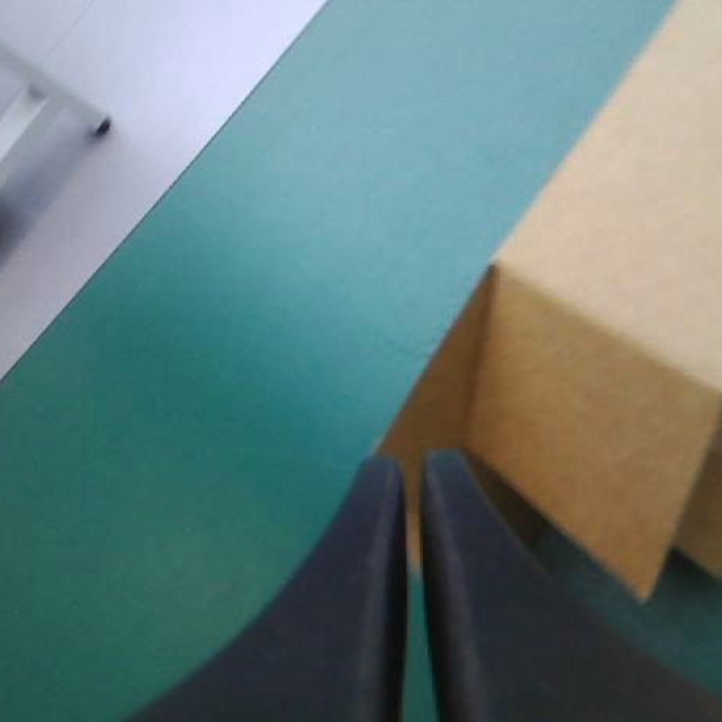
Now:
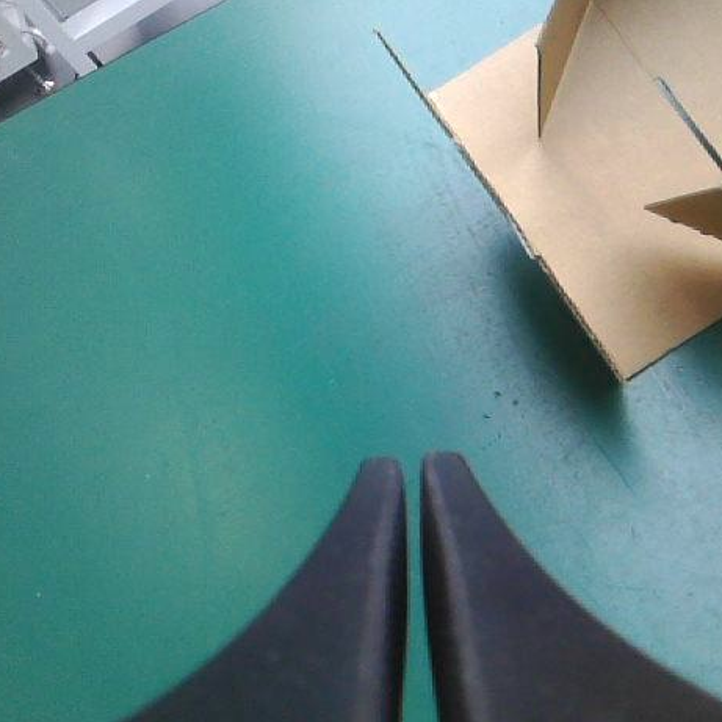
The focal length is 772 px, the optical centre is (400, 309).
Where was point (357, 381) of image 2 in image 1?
out of view
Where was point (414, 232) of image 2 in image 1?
hidden
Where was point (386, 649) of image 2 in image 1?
on the gripper
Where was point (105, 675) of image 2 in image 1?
out of view
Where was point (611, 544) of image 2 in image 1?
out of view
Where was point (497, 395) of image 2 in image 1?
out of view
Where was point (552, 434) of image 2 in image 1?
out of view
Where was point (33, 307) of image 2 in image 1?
out of view
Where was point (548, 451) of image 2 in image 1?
out of view
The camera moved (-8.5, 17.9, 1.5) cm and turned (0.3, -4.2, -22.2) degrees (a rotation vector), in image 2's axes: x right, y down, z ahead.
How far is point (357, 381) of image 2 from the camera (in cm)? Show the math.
Same point in image 1: out of view, so can't triangulate
Depth: about 42.8 cm
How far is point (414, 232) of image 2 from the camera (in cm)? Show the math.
Same point in image 1: hidden, so can't triangulate
Depth: about 46.6 cm
